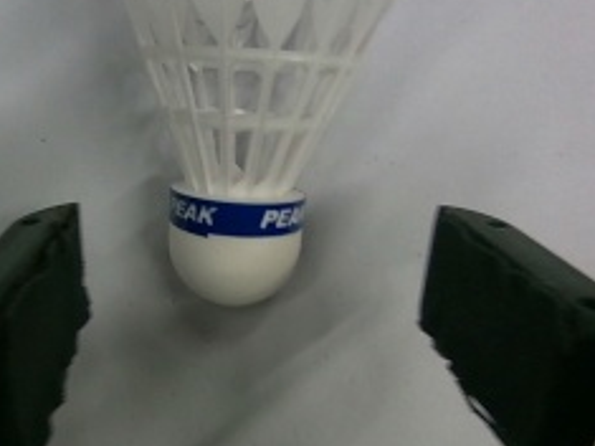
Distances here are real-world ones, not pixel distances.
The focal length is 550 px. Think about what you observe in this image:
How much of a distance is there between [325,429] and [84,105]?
89mm

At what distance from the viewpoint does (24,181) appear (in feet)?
0.361

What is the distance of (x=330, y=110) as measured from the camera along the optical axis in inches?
3.82

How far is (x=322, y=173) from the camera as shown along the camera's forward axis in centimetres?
12.6

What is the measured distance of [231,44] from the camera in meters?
0.084

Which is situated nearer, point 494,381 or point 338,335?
point 494,381

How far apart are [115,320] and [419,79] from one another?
87 mm

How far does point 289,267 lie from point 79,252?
0.039 metres

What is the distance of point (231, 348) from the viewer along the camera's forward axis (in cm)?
12.0

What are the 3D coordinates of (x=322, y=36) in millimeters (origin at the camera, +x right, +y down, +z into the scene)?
(4, -29, 86)

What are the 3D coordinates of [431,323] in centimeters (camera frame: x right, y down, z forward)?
(2.3, 1.7, 10.0)

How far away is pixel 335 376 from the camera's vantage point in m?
0.126

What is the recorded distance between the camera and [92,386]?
11.3 centimetres

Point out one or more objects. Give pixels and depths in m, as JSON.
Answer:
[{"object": "shuttlecock", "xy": [239, 226], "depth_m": 0.095}]

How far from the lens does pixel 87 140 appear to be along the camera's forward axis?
0.113 m

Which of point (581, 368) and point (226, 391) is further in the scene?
point (226, 391)

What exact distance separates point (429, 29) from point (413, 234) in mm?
47

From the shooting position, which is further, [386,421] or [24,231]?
[386,421]
